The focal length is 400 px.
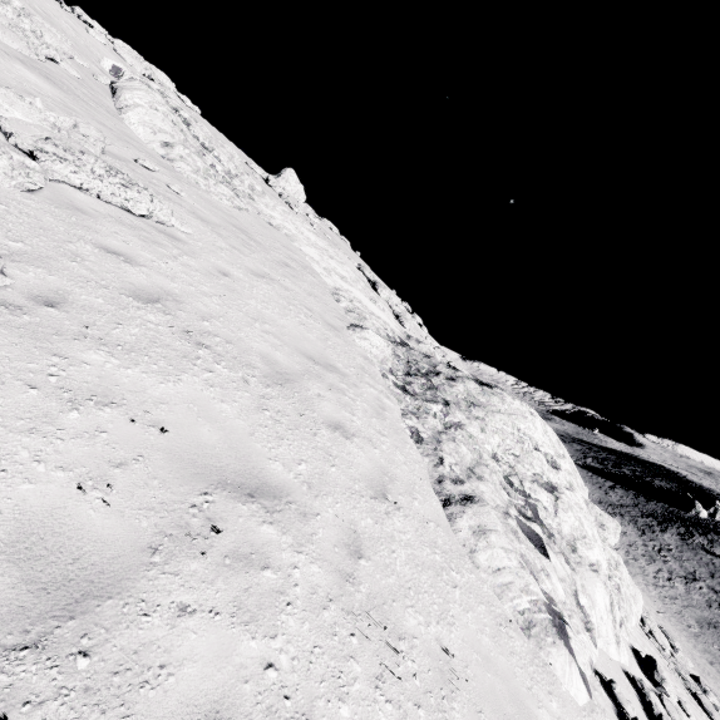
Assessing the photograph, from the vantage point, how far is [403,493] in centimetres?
624

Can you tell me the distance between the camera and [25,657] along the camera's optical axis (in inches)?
83.4

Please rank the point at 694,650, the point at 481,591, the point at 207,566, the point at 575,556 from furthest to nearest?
the point at 694,650, the point at 575,556, the point at 481,591, the point at 207,566

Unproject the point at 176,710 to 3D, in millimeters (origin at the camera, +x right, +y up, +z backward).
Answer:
(-1059, -2029, -2318)

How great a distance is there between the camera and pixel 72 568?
2564mm

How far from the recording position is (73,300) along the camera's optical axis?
15.3ft

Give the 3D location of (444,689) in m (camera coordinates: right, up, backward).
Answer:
(0.83, -3.23, -3.87)

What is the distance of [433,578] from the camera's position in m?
5.10

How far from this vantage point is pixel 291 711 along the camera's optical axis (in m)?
2.74

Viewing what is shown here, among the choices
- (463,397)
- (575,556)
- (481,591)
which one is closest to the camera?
(481,591)

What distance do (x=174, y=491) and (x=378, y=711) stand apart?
245cm

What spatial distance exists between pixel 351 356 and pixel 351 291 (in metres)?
6.36

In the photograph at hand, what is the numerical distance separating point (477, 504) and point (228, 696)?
5.64 metres

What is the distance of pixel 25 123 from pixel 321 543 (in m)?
8.38

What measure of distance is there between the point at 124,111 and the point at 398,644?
1673 centimetres

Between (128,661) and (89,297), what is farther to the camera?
(89,297)

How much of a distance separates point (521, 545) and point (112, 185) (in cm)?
979

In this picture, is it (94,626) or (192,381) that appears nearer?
(94,626)

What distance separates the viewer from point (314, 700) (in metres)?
2.90

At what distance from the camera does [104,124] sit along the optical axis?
11.3m

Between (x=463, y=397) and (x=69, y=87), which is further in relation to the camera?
(x=69, y=87)

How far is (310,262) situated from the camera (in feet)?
49.1

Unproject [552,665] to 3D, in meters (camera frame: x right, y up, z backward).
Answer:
(2.75, -4.35, -5.59)
